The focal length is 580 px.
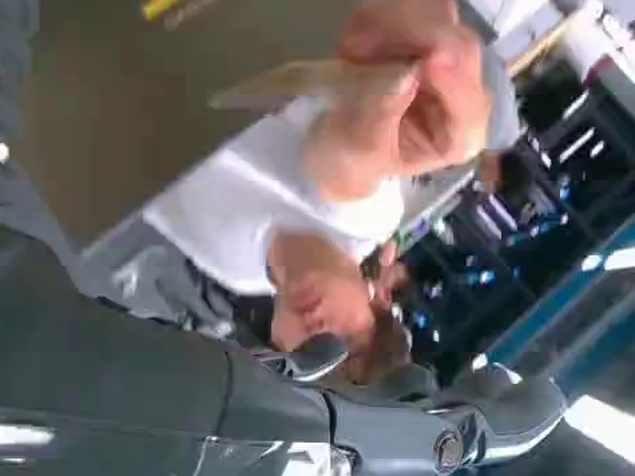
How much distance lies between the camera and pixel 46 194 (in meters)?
0.437

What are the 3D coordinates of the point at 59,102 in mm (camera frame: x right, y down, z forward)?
(-188, -101, 460)

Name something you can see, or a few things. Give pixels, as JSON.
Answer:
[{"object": "card", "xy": [304, 79]}]

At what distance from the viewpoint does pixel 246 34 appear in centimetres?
45.3

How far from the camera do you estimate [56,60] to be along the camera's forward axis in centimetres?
47.3

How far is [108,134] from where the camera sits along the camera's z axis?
0.444 m

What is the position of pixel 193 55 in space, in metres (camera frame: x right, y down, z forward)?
(-0.091, -0.138, 0.454)

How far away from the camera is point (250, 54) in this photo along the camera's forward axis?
1.467 ft

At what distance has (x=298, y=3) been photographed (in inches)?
17.92

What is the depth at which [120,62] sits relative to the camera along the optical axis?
46.3 cm

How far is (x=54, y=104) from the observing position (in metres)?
0.460
